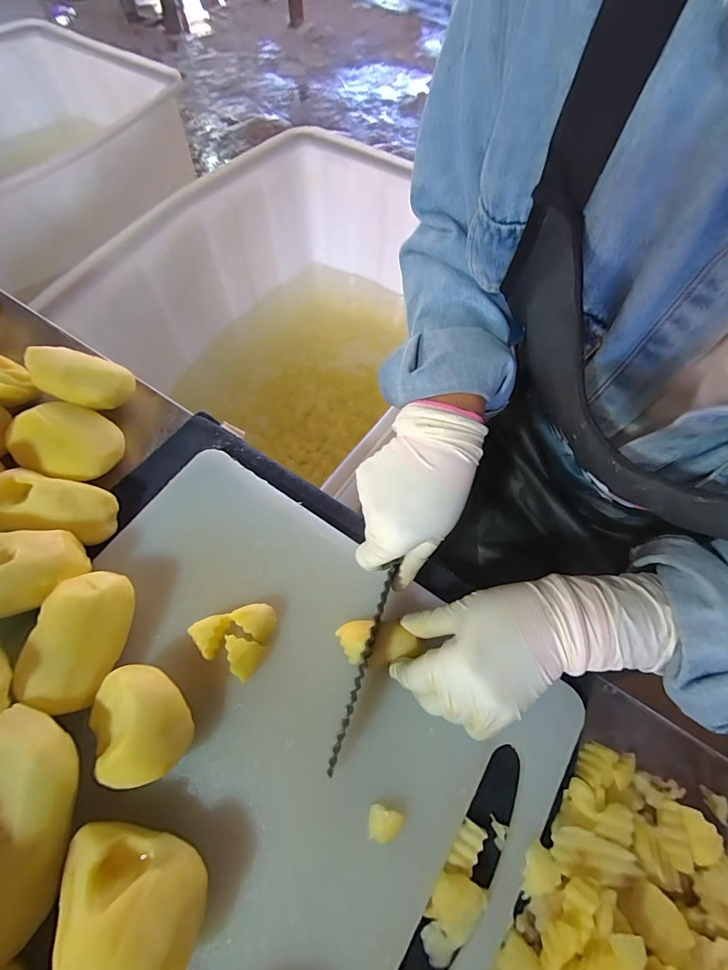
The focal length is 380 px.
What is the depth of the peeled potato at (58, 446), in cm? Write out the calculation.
Endpoints: (9, 426), (123, 457)
Physical size ≈ 11.2 cm
Apparent size = √((123 - 9)² + (457 - 426)²) = 118 px
Distance = focal length · physical size / apparent size = 380 · 11.2 / 118 = 36.1 cm
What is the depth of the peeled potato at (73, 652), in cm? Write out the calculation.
Endpoints: (108, 571), (44, 711)
Physical size ≈ 11.0 cm
Apparent size = √((108 - 44)² + (711 - 571)²) = 154 px
Distance = focal length · physical size / apparent size = 380 · 11.0 / 154 = 27.1 cm
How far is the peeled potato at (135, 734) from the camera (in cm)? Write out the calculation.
Endpoints: (138, 664), (138, 788)
Physical size ≈ 8.3 cm
Apparent size = 788 - 664 = 124 px
Distance = focal length · physical size / apparent size = 380 · 8.3 / 124 = 25.4 cm
